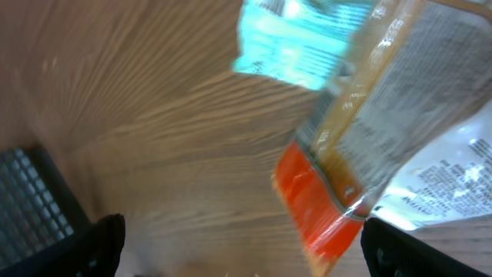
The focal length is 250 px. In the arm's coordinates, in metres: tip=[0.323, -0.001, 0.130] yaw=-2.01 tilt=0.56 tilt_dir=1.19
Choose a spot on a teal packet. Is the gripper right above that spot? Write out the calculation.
Teal packet: at (294, 33)
Spot straight below the gripper: (314, 143)
Gap right in the picture ≈ -0.031 m
Gap up in the picture ≈ 0.062 m
Picture right, in the arm's axes = (cos(yaw), sin(yaw)) = (cos(-2.01), sin(-2.01)) = (-0.425, -0.905)
Picture up, in the arm's axes = (-sin(yaw), cos(yaw)) = (0.905, -0.425)
Move = gap right × picture right + gap up × picture up = -0.031 × (-0.425, -0.905) + 0.062 × (0.905, -0.425) = (0.069, 0.002) m
Target = tip + move = (0.323, -0.001) + (0.069, 0.002) = (0.392, 0.001) m
Length of the move = √(0.069² + 0.002²) = 0.069 m
Lined up (within 0.02 m)? 0.069 ≥ 0.02, so no
